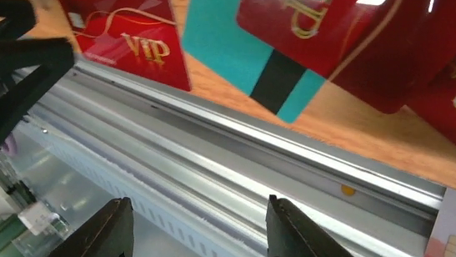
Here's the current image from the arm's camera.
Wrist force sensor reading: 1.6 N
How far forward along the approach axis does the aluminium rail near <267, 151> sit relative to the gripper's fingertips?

Looks like 2.7 inches.

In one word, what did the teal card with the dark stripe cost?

Unknown

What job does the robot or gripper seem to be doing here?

Possibly picking up or sorting cards

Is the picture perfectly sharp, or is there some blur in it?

The picture is rather soft, with noticeable blur in places.

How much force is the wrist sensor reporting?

1.6 N

